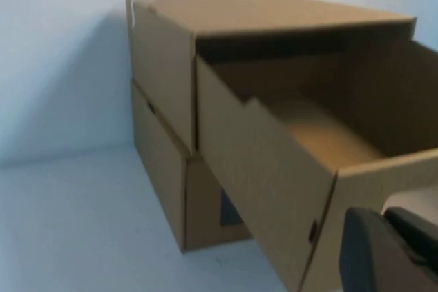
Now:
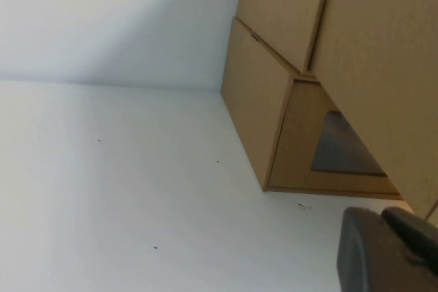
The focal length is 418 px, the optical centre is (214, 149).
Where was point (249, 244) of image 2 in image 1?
out of view
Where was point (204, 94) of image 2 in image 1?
[120, 151]
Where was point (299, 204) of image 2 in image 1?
[215, 260]
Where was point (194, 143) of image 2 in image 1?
[114, 215]
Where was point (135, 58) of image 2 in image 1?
[42, 135]
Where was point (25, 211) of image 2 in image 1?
out of view
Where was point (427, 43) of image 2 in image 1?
[267, 161]
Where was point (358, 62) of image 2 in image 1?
[229, 157]
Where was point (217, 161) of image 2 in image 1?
[138, 230]
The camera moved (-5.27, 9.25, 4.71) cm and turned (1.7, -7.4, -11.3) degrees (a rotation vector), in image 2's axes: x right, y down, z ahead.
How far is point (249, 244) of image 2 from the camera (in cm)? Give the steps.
In image 1: out of view, so can't triangulate
Depth by eye ≈ 37.6 cm
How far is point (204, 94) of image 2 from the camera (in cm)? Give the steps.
In image 1: (120, 151)
Lens distortion: small
With the camera's turn undone = (120, 151) rotated by (-1.7, 7.4, 11.3) degrees = (175, 150)
Disparity in y = 150 - 94 = 56 px
Pixels from centre = 150 - 149 = 1 px
Depth = (focal length · move down - pixels from centre · move ahead) / disparity = (418 · 9.25 - 1 · 4.71) / 56 = (3866.5 - 4.71) / 56 = 3861.79 / 56 = 69.0 cm
